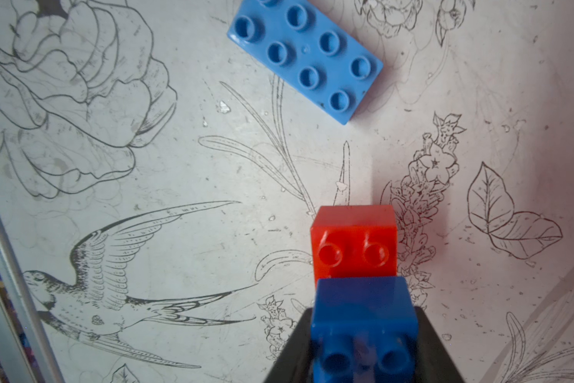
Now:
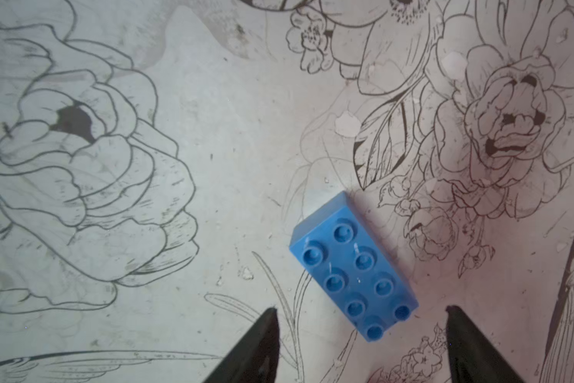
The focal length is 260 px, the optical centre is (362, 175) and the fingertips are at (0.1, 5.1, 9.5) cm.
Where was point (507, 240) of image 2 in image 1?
out of view
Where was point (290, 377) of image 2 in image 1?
[301, 211]
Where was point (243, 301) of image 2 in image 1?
[231, 137]
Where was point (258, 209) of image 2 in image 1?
[208, 34]
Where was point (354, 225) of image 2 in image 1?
out of view
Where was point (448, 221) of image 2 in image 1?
out of view
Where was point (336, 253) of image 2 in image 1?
[271, 23]
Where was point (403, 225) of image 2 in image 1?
out of view
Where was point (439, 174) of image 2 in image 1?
out of view
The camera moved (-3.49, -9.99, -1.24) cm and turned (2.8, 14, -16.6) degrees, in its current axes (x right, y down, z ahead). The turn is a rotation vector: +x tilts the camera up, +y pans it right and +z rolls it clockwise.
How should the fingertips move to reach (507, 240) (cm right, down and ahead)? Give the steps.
Same point in image 1: out of view, so can't triangulate
Depth ≈ 15.0 cm
Right of the camera ≈ 8.4 cm
Down from the camera ≈ 3.5 cm
From the fingertips = (right, down, depth) − fingertips = (8.4, 3.5, 15.0) − (0.1, 5.1, 9.5) = (8.3, -1.6, 5.5) cm
Between the fingers? no
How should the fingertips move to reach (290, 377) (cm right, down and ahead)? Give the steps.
Same point in image 1: (301, 211)
Lens distortion: small
Without the rotation = (301, 211) rotated by (-2.8, -14, 16.6) degrees = (218, 197)
Shift in y = 197 − 377 = -180 px
Pixels from centre = 197 − 175 = 22 px
Depth = (focal length × move down − pixels from centre × move ahead) / shift = (260 × (-9.99) − 22 × (-1.24)) / (-180) = (-2597.4 − (-27.28)) / (-180) = -2570.12 / (-180) = 14.3 cm
Right of the camera ≈ -4.0 cm
Down from the camera ≈ 10.4 cm
From the fingertips = (right, down, depth) − fingertips = (-4.0, 10.4, 14.3) − (0.1, 5.1, 9.5) = (-4.1, 5.3, 4.8) cm
Between the fingers? no
